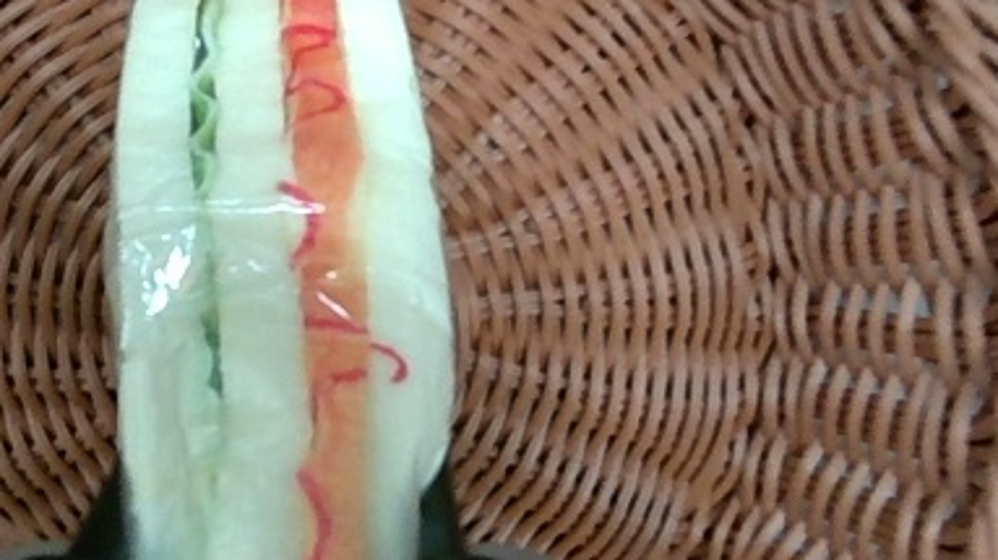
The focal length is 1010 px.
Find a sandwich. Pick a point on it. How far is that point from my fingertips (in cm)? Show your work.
Where the fingertips would meet: pixel (289, 496), depth ≈ 16.3 cm
Sandwich: pixel (280, 368), depth ≈ 13.7 cm
Forward = object depth − fingertip depth = 13.7 − 16.3 = -2.6 cm
Right of the fingertips ≈ 0.1 cm
Down from the fingertips ≈ -2.6 cm
Straight-line distance = √(forward² + right² + down²) = √((-2.6)² + 0.1² + (-2.6)²) = 3.7 cm
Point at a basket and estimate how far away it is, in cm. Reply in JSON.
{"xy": [775, 186], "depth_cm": 21.7}
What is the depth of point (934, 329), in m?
0.19
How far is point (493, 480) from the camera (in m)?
0.23
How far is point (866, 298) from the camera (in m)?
0.20
